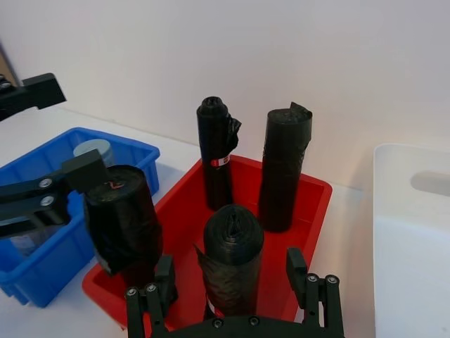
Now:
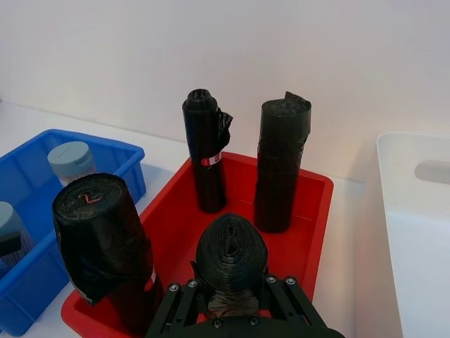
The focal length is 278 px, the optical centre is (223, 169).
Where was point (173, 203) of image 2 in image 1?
[183, 199]
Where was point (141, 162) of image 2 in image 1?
[156, 161]
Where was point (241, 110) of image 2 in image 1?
[250, 117]
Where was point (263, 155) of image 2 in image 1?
[267, 158]
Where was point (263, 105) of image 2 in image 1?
[269, 113]
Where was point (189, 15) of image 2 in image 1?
[207, 29]
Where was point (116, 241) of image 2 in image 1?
[133, 223]
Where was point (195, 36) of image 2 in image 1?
[212, 48]
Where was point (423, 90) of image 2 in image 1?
[421, 106]
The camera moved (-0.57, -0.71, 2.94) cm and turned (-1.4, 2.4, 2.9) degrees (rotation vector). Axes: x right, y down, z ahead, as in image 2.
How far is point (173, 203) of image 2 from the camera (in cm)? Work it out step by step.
In image 1: (183, 199)
Lens distortion: small
Without the rotation = (183, 199) rotated by (1.4, -2.4, -2.9) degrees = (173, 195)
Shift in y = 195 - 203 = -8 px, too small to triangulate
Estimated depth ≈ 32.5 cm
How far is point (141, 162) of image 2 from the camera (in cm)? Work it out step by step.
In image 1: (156, 161)
Lens distortion: small
Without the rotation = (156, 161) rotated by (1.4, -2.4, -2.9) degrees = (143, 158)
Shift in y = 158 - 162 = -4 px, too small to triangulate
Estimated depth ≈ 47.6 cm
